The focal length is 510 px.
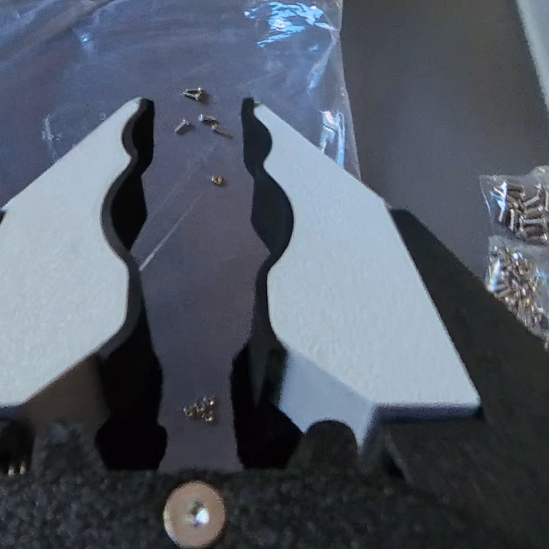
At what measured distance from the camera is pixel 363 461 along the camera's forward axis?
7.5cm

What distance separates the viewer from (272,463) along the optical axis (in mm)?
219

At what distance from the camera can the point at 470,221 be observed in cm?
25.5

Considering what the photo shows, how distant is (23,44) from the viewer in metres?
0.193

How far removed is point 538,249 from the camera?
0.841 ft

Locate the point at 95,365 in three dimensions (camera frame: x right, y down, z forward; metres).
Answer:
(-0.024, 0.011, 0.070)

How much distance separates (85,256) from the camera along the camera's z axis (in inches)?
3.24

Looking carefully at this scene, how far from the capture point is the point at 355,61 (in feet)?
0.796

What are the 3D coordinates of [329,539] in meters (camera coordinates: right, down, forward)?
(0.004, 0.023, 0.056)

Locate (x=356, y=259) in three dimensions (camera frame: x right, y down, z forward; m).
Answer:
(0.013, -0.004, 0.087)

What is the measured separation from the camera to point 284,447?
220 millimetres

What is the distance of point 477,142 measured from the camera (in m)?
0.260
